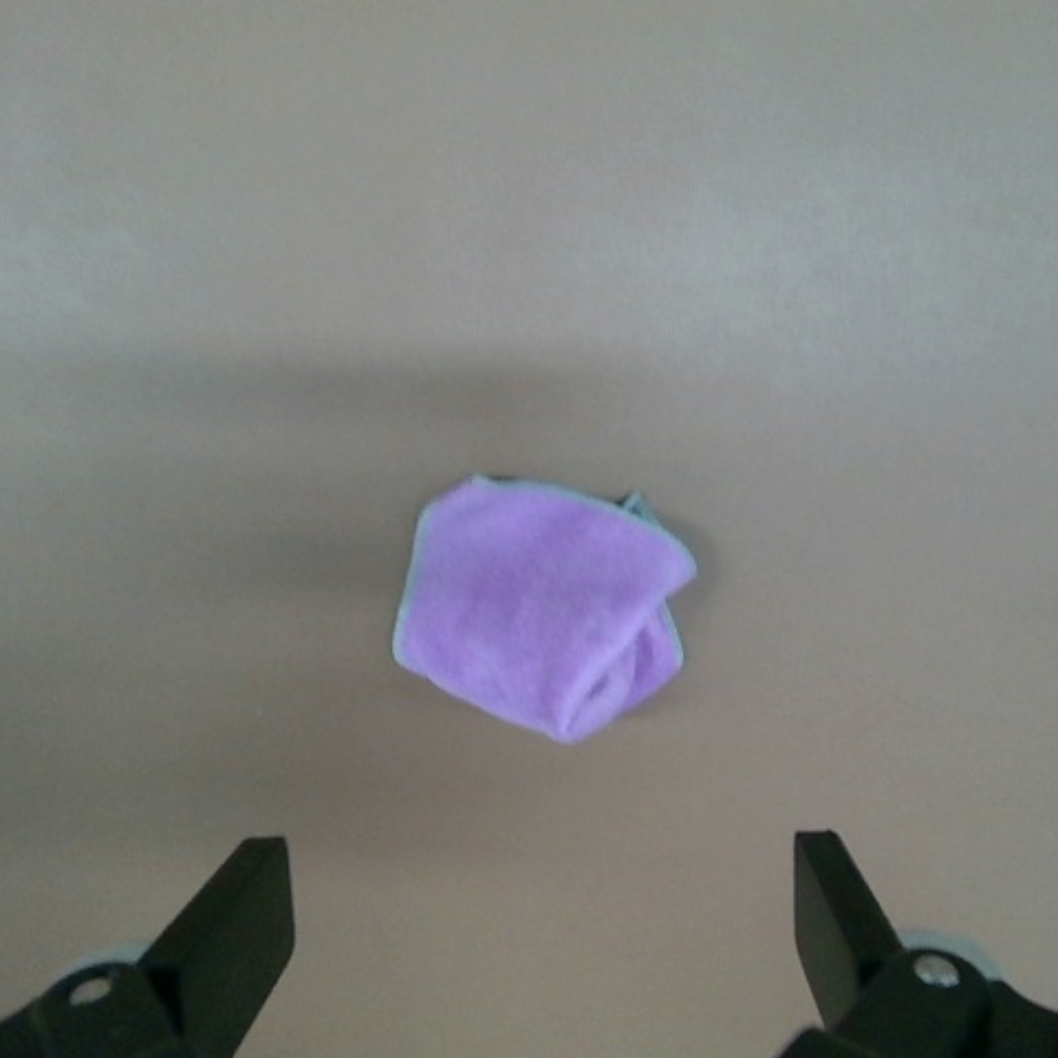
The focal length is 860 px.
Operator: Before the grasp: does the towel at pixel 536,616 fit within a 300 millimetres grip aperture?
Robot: yes
